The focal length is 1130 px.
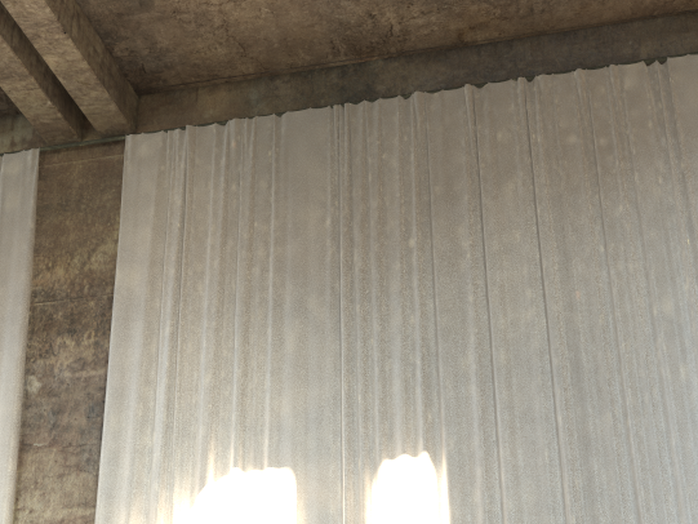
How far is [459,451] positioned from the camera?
10.8 metres

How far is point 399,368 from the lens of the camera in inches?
447

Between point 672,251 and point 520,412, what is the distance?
7.41ft

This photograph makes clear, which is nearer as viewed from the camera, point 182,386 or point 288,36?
point 182,386

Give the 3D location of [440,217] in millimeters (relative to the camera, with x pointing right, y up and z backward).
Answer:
(971, 463, -12077)

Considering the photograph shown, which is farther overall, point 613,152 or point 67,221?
point 67,221

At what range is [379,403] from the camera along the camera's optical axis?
11.2 meters

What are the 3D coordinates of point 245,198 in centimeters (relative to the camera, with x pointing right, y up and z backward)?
(-114, 70, -1272)

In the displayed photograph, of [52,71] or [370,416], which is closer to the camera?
[370,416]

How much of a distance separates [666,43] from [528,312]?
142 inches

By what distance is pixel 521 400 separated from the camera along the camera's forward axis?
431 inches

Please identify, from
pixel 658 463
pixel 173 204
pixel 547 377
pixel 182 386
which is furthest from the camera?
pixel 173 204

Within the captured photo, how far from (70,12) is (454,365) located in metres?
5.51

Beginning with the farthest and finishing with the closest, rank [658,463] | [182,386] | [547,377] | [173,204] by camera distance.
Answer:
[173,204] → [182,386] → [547,377] → [658,463]

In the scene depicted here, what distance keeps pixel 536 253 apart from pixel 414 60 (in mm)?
3017

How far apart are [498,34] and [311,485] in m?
5.58

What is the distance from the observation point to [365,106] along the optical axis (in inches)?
510

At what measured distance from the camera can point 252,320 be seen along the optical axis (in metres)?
12.0

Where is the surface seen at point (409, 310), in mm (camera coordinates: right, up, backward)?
(627, -504, -11706)

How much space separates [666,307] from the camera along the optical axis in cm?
1105

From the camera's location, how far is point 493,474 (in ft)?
35.1

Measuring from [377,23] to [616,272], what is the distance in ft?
12.9

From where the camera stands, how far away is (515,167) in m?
12.2
